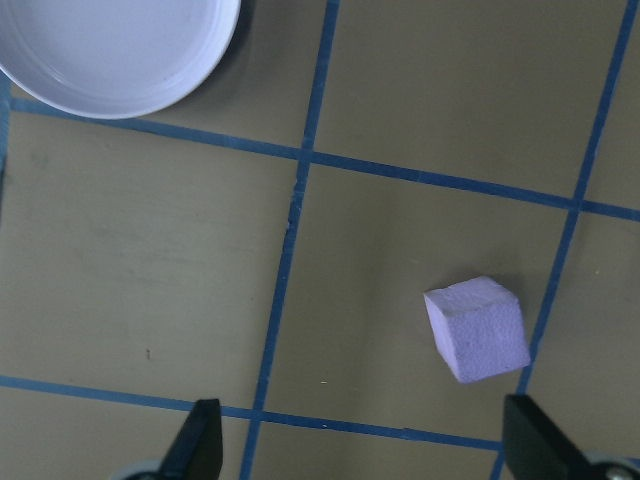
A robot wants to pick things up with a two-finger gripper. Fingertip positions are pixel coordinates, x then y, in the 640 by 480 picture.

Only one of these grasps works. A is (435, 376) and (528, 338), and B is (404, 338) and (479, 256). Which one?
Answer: A

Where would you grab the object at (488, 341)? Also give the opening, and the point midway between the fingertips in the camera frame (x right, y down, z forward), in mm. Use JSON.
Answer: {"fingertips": [[424, 347], [524, 307]], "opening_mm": 89, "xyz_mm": [123, 75, 383]}

